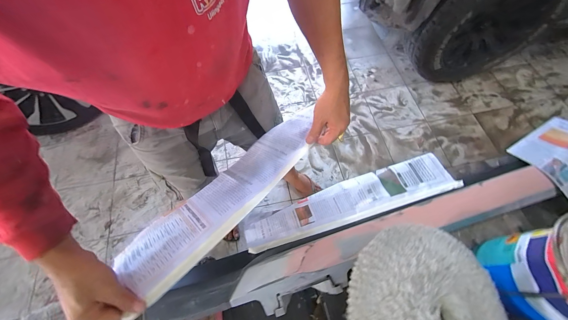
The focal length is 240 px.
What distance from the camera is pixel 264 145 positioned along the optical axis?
0.59 m

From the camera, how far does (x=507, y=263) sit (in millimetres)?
474

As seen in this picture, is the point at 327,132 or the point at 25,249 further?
the point at 327,132

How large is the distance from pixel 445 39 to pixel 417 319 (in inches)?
55.45

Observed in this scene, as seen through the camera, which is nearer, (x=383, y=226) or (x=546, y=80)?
(x=383, y=226)

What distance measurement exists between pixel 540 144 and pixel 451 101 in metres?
1.04

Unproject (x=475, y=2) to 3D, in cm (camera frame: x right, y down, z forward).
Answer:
(86.1, -70.8, 109.0)

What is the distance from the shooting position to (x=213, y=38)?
0.961 ft

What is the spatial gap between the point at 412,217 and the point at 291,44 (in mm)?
1631

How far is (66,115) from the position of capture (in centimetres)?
137.7

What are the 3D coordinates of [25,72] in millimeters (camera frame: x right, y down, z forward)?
(-225, -76, 212)

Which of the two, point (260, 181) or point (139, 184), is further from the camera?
point (139, 184)

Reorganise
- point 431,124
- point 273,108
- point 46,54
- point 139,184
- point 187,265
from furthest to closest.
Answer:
point 431,124 > point 139,184 > point 273,108 > point 187,265 > point 46,54

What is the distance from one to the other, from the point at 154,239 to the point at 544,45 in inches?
106.31

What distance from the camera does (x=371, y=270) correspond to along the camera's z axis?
34.6cm

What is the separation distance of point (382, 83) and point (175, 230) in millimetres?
1599

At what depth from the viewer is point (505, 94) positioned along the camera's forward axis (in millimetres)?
1609

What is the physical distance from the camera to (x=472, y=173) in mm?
670

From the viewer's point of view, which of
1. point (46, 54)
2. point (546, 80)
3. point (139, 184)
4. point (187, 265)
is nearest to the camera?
point (46, 54)

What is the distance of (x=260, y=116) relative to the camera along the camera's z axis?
645 mm

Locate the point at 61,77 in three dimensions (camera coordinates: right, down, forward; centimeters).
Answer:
(-20.6, -7.6, 22.5)

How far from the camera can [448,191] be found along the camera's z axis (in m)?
0.60

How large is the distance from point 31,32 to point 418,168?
744 mm
